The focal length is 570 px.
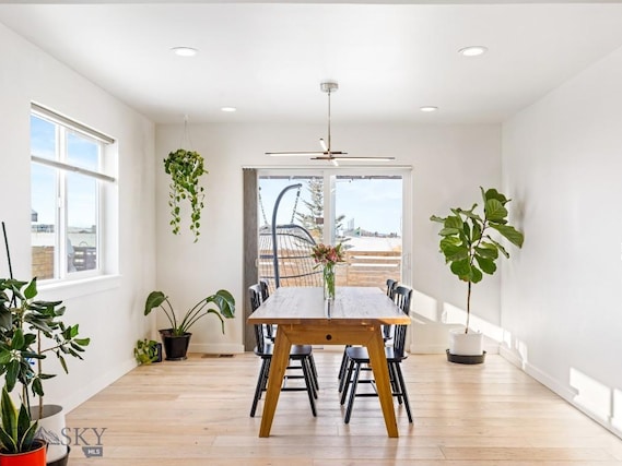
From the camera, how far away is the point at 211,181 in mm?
5880

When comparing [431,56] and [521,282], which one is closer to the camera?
[431,56]

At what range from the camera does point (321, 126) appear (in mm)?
5831

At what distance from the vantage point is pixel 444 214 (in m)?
5.83

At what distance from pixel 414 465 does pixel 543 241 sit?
7.97 feet

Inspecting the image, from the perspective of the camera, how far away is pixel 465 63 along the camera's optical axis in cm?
376

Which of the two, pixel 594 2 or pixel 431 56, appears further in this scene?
pixel 431 56

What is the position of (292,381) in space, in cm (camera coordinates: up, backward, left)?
(-121, -459, 15)

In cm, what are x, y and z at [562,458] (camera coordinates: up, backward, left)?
(-123, -303, -136)

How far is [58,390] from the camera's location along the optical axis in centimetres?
380

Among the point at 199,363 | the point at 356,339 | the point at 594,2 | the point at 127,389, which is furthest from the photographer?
the point at 199,363

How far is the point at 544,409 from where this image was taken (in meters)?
3.89

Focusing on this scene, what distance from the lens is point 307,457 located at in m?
3.05

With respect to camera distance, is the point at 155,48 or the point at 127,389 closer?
the point at 155,48

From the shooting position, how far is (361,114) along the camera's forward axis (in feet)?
17.5

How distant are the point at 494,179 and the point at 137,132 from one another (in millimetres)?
3583

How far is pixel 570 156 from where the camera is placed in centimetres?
412

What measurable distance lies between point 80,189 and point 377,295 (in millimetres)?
2423

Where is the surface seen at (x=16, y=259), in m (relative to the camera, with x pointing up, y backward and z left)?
(-0.15, -3.30, 1.69)

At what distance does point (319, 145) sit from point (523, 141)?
199 centimetres

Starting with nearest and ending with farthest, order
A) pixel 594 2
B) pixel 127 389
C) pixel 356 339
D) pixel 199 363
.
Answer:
pixel 594 2 < pixel 356 339 < pixel 127 389 < pixel 199 363

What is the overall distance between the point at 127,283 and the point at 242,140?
1.86m

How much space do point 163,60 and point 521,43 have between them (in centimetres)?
226
